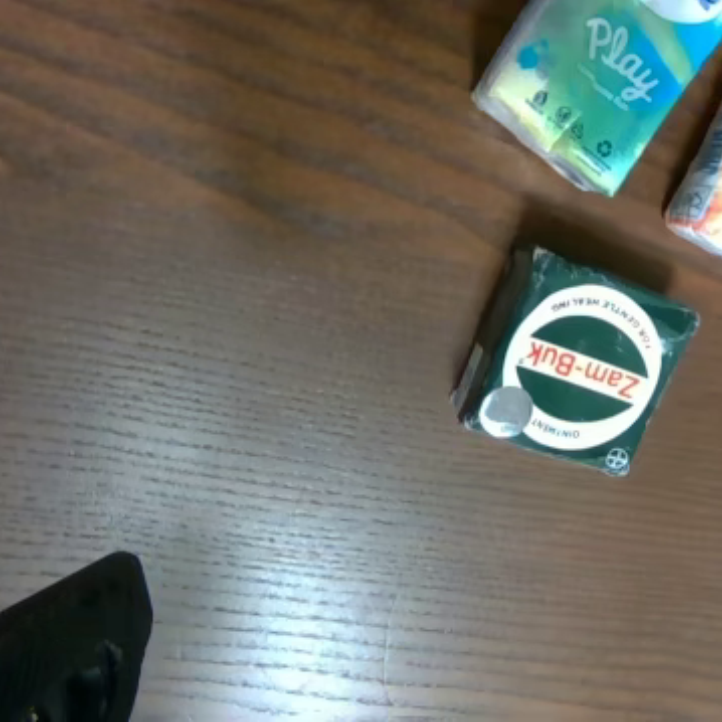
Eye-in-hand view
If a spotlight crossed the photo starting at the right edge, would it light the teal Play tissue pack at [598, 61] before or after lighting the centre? before
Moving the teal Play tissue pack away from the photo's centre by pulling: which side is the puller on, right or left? right
